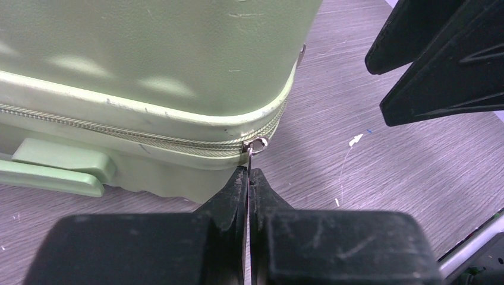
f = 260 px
**right or left: where does the zip at column 224, row 148 have to go to get to the luggage at column 145, row 82?**
Left.

**Tell me if the luggage at column 145, row 82 is up or down from the zip at column 224, row 148 in this photo.**
Up.

